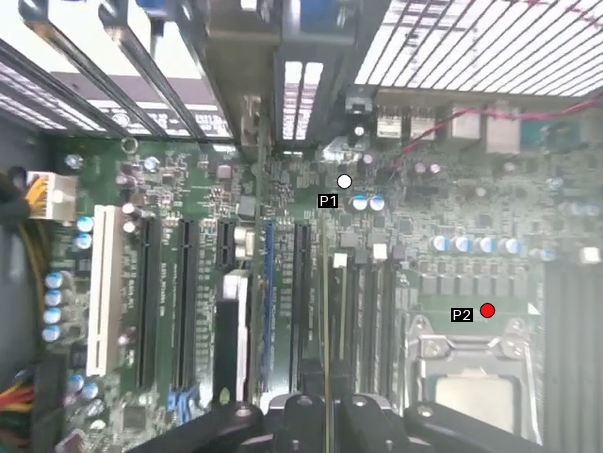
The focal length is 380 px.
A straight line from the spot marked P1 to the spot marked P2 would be 10.9cm long.
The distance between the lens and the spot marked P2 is 21.0cm.
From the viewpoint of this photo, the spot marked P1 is 21.0cm away.
